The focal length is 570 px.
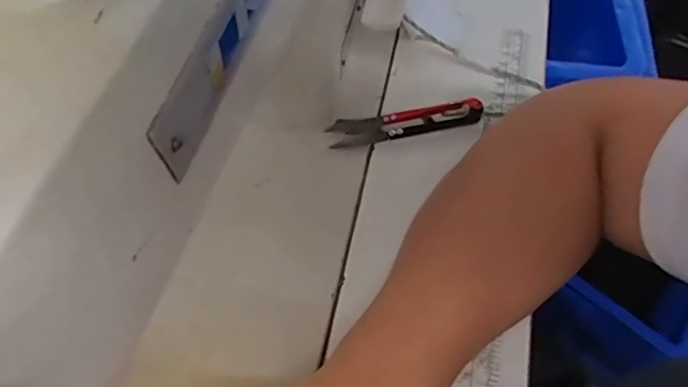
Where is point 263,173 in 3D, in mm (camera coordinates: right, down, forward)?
(-51, -13, 363)

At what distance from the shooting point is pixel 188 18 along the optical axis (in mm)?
157

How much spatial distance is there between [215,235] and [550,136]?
200 mm

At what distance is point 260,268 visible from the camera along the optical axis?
341mm

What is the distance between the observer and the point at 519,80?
0.404 metres

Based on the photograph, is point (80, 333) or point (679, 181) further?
point (679, 181)

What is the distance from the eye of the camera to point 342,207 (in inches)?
14.17

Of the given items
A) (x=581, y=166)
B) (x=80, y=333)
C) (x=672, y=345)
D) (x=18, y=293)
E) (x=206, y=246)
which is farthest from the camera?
(x=672, y=345)

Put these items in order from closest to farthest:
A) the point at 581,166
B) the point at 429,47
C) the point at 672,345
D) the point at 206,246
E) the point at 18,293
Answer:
1. the point at 18,293
2. the point at 581,166
3. the point at 206,246
4. the point at 429,47
5. the point at 672,345

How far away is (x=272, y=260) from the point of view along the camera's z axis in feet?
1.124

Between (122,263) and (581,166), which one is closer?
(122,263)

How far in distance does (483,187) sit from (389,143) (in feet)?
0.264

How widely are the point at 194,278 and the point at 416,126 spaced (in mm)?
175

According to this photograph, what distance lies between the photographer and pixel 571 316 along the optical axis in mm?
803

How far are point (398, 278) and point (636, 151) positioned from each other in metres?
0.140

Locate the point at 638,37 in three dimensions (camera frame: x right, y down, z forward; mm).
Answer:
(264, -141, 509)

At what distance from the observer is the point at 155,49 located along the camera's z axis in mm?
145

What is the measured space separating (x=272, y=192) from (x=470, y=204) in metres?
0.123

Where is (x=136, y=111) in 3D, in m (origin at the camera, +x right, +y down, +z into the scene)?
(-0.050, -0.020, 0.141)

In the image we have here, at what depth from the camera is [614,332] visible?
782 mm

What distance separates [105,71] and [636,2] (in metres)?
0.524

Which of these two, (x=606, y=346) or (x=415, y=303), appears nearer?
(x=415, y=303)

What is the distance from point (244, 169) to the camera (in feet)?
1.189
